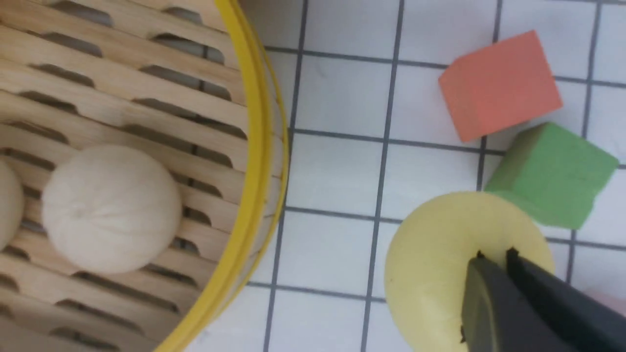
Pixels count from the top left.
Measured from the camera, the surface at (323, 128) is 0.23 m away.
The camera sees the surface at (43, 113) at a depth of 0.20 m.
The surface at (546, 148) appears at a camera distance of 0.19 m.
